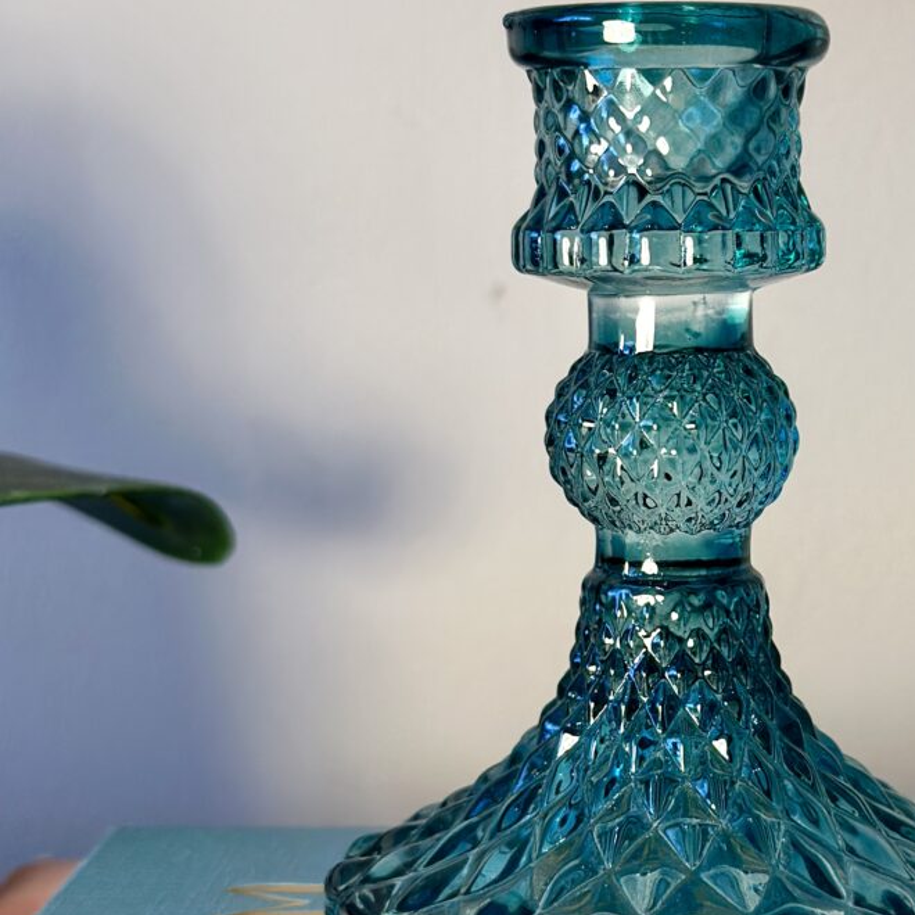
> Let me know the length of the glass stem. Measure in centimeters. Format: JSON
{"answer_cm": 3.1}
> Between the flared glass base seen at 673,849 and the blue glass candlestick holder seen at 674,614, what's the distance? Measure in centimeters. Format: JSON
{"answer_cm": 2.8}
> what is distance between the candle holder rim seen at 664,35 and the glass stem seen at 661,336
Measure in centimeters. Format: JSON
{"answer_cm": 3.5}
